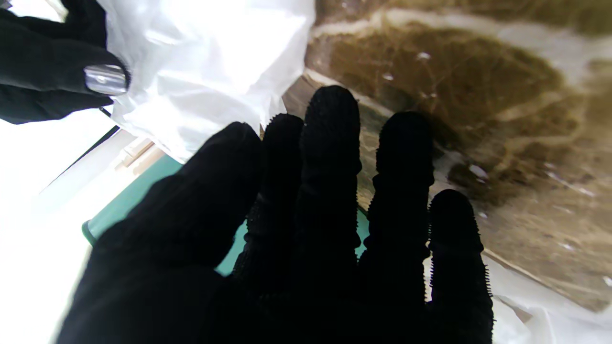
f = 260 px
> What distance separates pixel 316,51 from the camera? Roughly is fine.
Roughly 0.10 m
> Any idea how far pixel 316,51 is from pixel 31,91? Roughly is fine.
Roughly 0.16 m
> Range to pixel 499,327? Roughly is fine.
Roughly 0.16 m
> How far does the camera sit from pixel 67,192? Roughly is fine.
Roughly 0.84 m
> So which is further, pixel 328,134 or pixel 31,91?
Pixel 31,91
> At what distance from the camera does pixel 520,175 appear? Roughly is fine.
Roughly 0.08 m
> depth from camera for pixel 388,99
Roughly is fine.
Roughly 0.09 m
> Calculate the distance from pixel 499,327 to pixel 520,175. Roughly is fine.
Roughly 0.12 m
